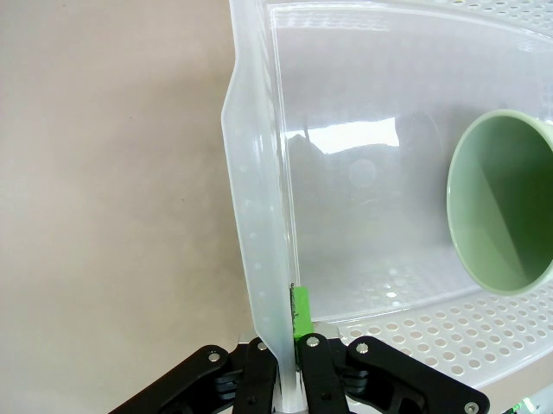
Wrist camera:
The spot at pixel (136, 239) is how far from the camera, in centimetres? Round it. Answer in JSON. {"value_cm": 17}
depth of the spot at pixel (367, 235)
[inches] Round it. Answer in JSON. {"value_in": 7}
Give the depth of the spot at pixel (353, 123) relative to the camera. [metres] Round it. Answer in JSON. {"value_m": 0.15}
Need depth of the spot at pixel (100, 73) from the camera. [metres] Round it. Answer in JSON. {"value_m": 0.14}
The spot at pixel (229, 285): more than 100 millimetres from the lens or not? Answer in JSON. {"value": true}
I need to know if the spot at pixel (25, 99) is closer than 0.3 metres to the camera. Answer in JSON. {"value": true}
